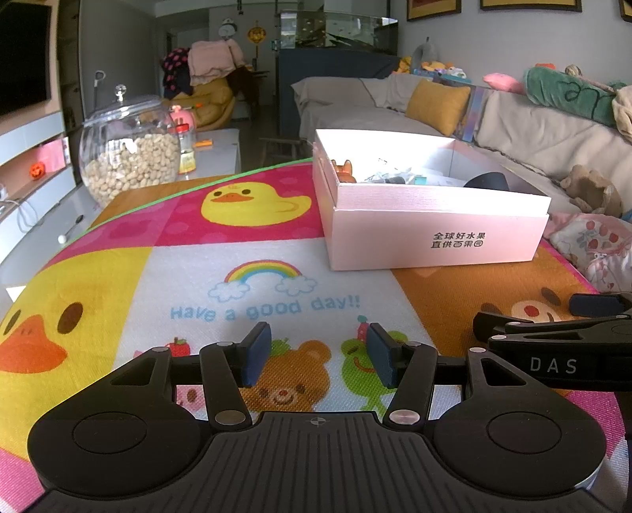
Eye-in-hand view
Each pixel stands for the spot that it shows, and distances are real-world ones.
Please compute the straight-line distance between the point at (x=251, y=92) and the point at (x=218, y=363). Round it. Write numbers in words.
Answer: Four hundred two centimetres.
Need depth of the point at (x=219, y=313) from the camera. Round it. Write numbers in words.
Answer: Eighteen centimetres.
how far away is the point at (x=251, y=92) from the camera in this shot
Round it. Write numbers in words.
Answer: Three hundred thirty-five centimetres.
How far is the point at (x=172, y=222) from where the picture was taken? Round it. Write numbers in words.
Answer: Twenty-eight centimetres.
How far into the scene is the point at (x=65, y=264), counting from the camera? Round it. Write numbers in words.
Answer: Twenty-one centimetres.
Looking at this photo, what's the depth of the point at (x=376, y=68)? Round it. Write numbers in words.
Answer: One hundred ninety-six centimetres.
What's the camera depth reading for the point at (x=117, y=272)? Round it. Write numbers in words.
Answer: Twenty-one centimetres.
